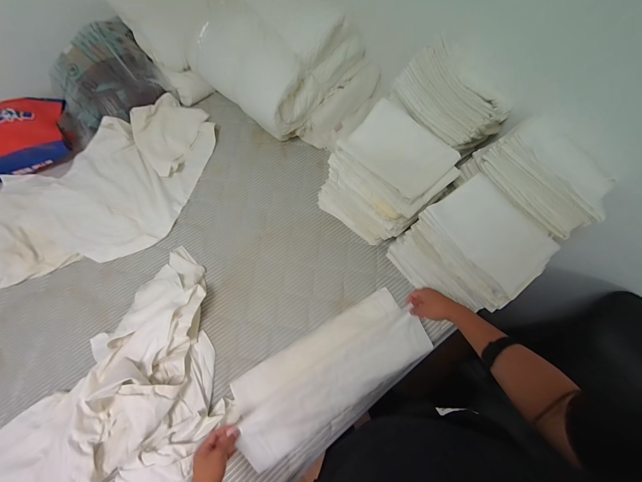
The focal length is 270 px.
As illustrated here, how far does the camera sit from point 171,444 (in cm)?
62.9

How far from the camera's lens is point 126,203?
1.023 metres

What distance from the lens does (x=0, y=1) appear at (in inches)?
52.46

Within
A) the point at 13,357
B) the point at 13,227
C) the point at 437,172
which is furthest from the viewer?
the point at 13,227

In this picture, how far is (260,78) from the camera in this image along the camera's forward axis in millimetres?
850

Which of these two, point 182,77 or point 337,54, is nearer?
point 337,54

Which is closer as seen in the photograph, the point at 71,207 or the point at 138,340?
the point at 138,340

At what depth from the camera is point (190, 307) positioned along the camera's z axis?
2.605ft

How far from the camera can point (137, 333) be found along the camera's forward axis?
0.749 m

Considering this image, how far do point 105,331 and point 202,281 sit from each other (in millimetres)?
300

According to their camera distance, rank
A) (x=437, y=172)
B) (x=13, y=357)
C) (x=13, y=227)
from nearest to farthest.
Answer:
(x=437, y=172) < (x=13, y=357) < (x=13, y=227)

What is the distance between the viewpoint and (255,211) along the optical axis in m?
1.007

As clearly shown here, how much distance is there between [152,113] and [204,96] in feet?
0.734

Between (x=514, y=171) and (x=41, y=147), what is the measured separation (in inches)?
61.35

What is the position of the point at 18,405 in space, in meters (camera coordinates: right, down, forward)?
(-0.831, 0.453, 0.749)

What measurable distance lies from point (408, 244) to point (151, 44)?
4.035ft

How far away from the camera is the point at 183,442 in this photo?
2.096 feet

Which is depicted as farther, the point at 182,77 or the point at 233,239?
the point at 182,77

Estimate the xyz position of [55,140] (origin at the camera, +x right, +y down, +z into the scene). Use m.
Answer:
(-1.000, -0.380, 1.027)

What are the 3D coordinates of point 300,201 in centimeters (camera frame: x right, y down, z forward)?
(-7.6, -14.6, 101.5)

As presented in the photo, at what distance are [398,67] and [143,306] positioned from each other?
3.700 feet

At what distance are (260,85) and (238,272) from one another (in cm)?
60.9

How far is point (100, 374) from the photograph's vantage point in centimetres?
70.5
